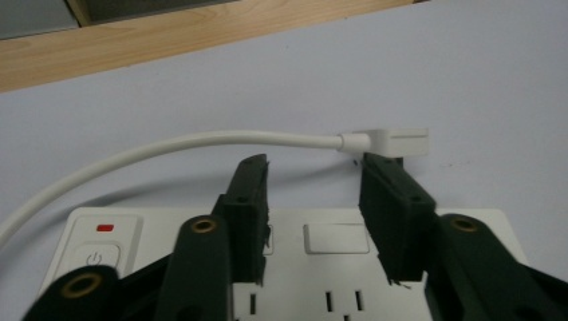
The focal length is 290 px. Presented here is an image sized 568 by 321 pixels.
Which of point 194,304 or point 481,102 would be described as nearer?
point 194,304

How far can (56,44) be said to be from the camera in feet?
0.853

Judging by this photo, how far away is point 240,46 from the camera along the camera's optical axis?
0.813 feet

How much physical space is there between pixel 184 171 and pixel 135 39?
0.177 m

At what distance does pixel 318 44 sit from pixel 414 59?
0.088 meters

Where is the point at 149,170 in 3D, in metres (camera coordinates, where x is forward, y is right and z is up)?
(0.173, -0.080, -0.006)

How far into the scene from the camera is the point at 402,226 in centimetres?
7.2

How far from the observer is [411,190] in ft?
0.247

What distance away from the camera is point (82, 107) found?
19.5 cm

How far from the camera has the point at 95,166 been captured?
14.0 centimetres

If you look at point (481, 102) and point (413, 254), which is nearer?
point (413, 254)

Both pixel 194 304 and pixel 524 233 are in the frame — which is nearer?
pixel 194 304

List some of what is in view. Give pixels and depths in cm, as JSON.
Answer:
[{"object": "plug", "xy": [391, 141], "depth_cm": 15.6}]

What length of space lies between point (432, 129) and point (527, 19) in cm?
24.0

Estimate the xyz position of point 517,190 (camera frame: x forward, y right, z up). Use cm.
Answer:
(18.9, 15.5, -2.0)

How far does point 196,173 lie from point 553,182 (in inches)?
9.36

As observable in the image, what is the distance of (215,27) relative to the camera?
0.973 feet

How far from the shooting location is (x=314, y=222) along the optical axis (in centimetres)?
13.6
